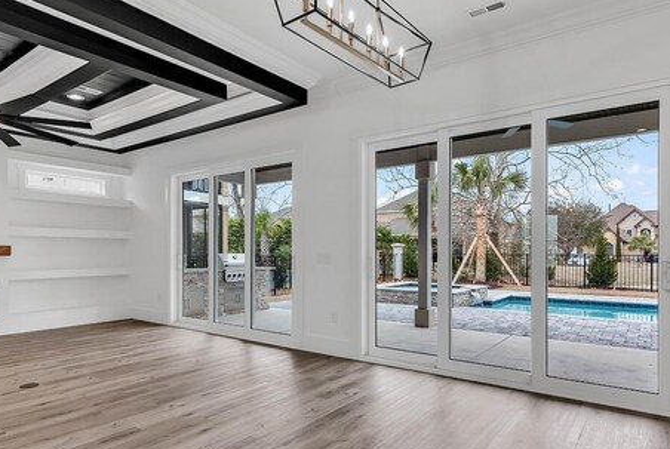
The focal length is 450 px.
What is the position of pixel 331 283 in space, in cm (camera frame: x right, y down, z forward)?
(-5, 68, 508)

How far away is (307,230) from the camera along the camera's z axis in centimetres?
533

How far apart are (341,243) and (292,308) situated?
41.6 inches

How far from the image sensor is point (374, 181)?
197 inches

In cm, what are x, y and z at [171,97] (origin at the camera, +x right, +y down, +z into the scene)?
(-207, -159, 570)

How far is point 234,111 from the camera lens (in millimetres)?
5802

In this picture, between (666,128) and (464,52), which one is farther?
(464,52)

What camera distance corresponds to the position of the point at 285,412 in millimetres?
3214

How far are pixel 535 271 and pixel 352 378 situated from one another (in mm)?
1856

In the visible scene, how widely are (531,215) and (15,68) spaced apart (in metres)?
5.39

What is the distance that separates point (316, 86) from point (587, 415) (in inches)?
163

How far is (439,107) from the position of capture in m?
4.46

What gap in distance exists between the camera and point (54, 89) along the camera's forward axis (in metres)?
4.80

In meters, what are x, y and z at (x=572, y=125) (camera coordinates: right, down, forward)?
(1.95, -0.81, 3.90)

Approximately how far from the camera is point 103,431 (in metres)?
2.81

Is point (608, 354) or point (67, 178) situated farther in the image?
point (67, 178)

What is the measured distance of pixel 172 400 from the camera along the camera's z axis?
3419 millimetres

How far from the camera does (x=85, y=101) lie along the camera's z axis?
6143 mm

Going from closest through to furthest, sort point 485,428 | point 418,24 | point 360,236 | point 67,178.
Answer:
point 485,428, point 418,24, point 360,236, point 67,178

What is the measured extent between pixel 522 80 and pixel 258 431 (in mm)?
3535

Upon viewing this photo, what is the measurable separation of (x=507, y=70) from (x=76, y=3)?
3.44 m

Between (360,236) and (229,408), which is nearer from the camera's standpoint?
(229,408)

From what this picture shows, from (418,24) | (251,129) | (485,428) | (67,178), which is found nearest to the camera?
(485,428)
